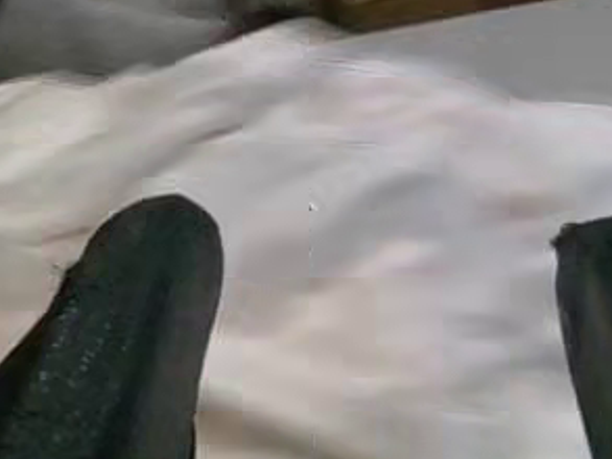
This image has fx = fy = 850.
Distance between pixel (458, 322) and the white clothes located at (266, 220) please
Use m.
Approx. 0.055m
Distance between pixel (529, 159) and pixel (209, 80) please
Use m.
Approx. 0.099m
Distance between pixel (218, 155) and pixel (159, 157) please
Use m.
Approx. 0.019m
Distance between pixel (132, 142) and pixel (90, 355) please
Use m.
Approx. 0.187m
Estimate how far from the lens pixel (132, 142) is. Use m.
Approx. 0.249m
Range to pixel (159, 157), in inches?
Approx. 9.6in
